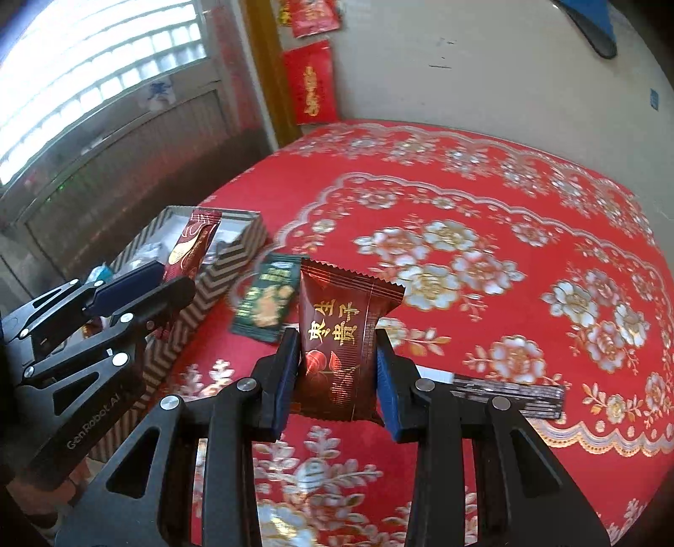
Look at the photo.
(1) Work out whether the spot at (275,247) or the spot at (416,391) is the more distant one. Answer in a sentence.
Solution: Between the spot at (275,247) and the spot at (416,391), the greater distance from the camera belongs to the spot at (275,247).
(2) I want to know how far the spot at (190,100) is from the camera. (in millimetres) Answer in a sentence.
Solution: From where the picture was taken, the spot at (190,100) is about 468 mm away.
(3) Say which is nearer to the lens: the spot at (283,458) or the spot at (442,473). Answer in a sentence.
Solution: Of the spot at (283,458) and the spot at (442,473), nearest the camera position is the spot at (442,473).
